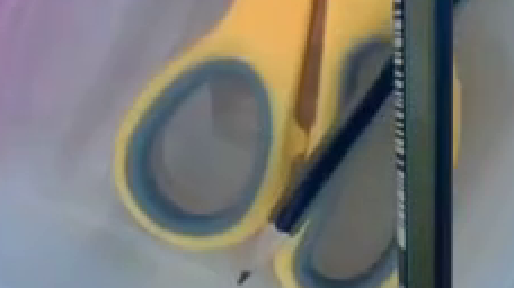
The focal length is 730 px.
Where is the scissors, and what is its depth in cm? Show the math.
Location: (285, 52)
Opposite edges: (228, 11), (363, 88)
Apparent size = sqrt((363 - 228)**2 + (88 - 11)**2) = 155 px
True size ~ 3.3 cm
Distance = focal length * true size / apparent size = 730 * 3.3 / 155 = 15.5 cm
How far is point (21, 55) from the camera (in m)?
0.170
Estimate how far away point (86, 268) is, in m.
0.183
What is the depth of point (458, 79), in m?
0.167
